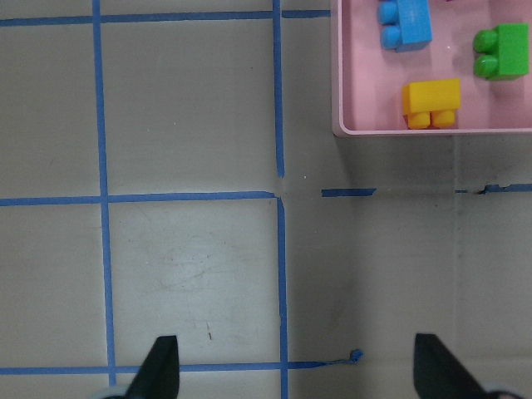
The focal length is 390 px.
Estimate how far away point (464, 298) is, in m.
0.529
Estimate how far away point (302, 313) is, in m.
0.531
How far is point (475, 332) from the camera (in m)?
0.532
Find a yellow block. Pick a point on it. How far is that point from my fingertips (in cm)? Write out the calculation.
Where the fingertips would meet: at (298, 339), depth ≈ 16.0 cm
Yellow block: at (431, 101), depth ≈ 47.9 cm
Forward = object depth - fingertip depth = 47.9 - 16.0 = 31.9 cm
Right of the fingertips ≈ 19.0 cm
Down from the fingertips ≈ -18.1 cm
Total distance = √(forward² + right² + down²) = √(31.9² + 19.0² + (-18.1)²) = 41.3 cm
